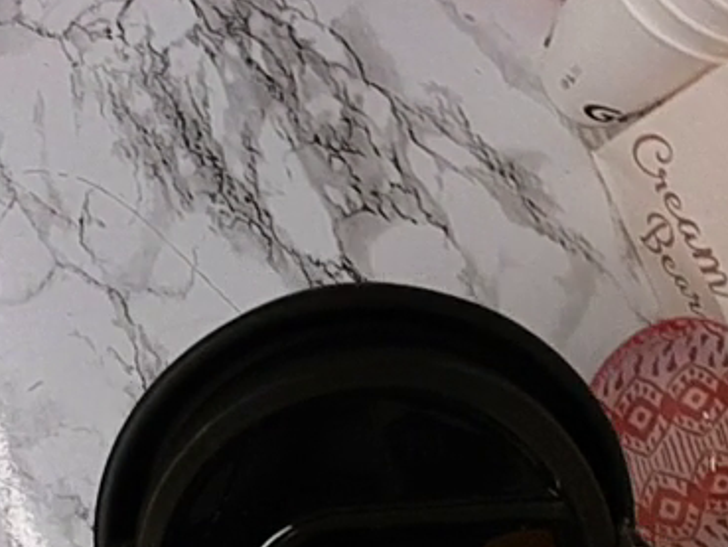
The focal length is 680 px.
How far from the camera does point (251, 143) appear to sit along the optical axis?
1.057ft

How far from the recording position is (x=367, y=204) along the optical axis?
32.4 cm

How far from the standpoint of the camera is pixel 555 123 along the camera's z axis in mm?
346

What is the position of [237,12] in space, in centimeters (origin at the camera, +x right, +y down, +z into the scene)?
(-6.6, -13.5, 33.4)

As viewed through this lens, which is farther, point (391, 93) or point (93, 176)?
point (391, 93)

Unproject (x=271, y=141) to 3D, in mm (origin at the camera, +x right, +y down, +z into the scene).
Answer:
(-45, -64, 324)

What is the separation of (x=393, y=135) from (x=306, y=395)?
0.259 meters

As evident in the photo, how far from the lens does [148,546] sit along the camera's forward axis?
0.087 metres

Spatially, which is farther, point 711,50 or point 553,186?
point 553,186

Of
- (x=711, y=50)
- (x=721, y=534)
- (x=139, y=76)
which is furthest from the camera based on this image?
(x=139, y=76)

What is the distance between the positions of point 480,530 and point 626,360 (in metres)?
0.230

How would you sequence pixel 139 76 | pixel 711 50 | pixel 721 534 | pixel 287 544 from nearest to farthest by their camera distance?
pixel 287 544 → pixel 711 50 → pixel 721 534 → pixel 139 76

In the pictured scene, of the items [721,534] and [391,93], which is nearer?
[721,534]

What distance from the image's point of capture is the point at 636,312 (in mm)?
333

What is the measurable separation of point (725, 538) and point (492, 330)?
0.836 ft

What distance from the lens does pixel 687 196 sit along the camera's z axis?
0.278m

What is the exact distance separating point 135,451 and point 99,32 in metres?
0.291

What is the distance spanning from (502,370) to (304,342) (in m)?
0.029

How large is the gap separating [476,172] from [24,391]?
0.243 metres

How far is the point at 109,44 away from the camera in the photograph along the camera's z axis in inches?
12.67

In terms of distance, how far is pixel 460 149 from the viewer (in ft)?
1.101

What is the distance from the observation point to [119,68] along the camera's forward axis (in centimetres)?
32.0

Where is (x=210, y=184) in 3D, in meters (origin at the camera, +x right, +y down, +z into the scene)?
(-0.073, -0.042, 0.316)
